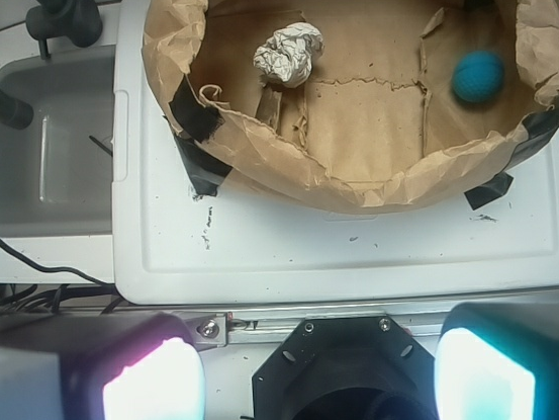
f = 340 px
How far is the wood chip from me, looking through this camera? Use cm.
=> The depth is 27.5 cm.
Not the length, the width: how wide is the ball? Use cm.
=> 4.1 cm
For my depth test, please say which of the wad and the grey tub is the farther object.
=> My answer is the grey tub.
